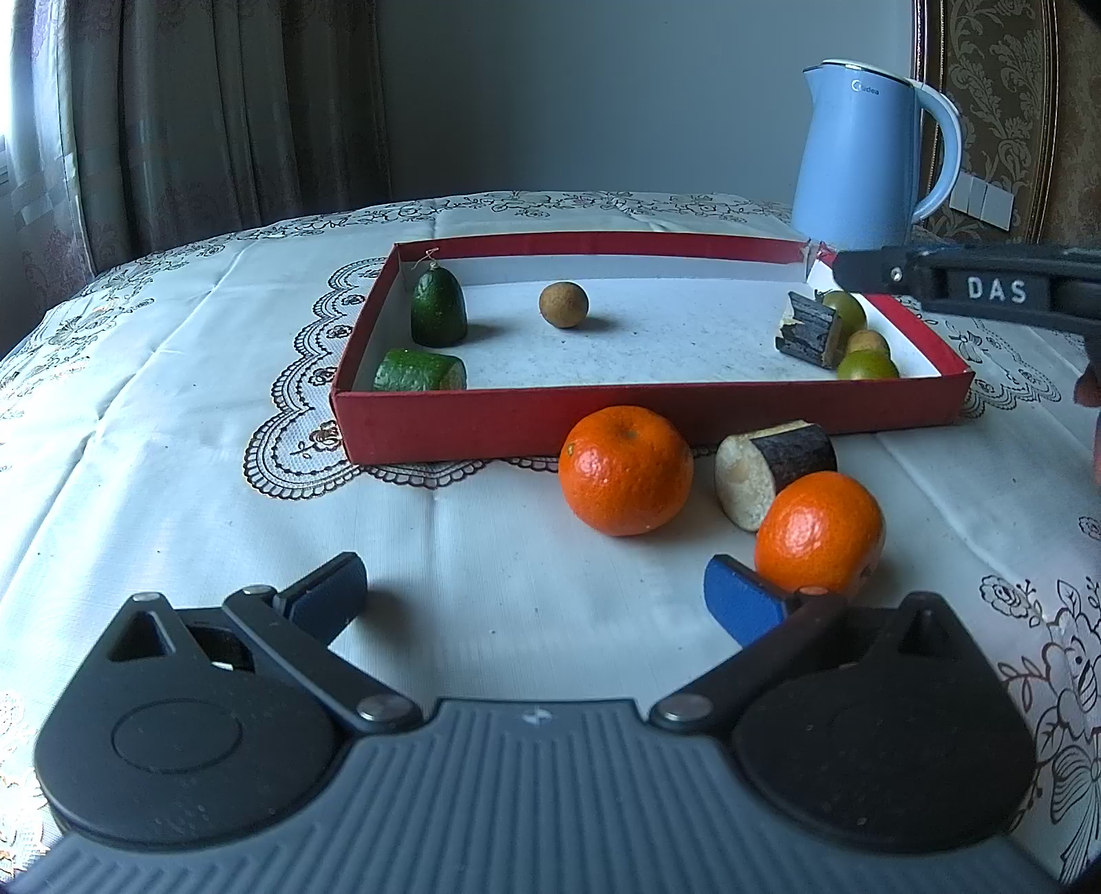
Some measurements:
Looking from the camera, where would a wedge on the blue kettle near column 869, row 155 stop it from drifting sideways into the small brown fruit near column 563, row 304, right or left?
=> Left.
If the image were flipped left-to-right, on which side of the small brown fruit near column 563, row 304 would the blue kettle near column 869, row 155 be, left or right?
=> Left.
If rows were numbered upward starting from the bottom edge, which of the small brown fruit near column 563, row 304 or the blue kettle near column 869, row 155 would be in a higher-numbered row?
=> The blue kettle.
